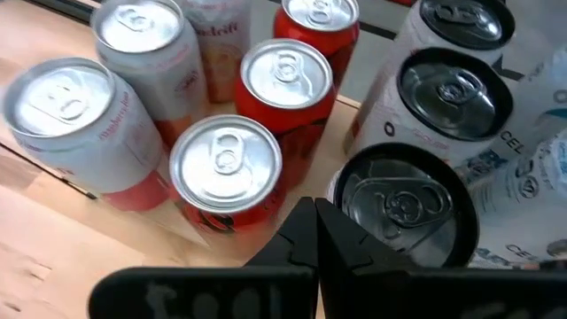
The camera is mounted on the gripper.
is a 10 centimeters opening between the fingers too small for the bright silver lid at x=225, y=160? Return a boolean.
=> False
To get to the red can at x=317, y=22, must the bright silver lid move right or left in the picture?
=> Right
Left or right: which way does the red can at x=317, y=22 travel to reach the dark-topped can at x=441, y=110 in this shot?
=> Right
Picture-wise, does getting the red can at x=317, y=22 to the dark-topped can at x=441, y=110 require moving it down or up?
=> Down
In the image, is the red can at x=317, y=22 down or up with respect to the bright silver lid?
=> Up
